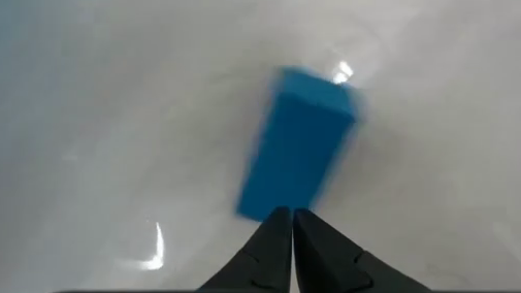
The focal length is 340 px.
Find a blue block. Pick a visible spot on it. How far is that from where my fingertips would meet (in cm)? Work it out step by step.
Where the fingertips would meet: at (293, 221), depth ≈ 11.0 cm
Blue block: at (311, 120), depth ≈ 12.2 cm
Forward = object depth - fingertip depth = 12.2 - 11.0 = 1.2 cm
Right of the fingertips ≈ 0.8 cm
Down from the fingertips ≈ -3.5 cm
Distance = sqrt(forward^2 + right^2 + down^2) = sqrt(1.2^2 + 0.8^2 + (-3.5)^2) = 3.8 cm
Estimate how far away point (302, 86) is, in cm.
12.9
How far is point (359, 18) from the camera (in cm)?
13.9
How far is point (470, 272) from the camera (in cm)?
17.0
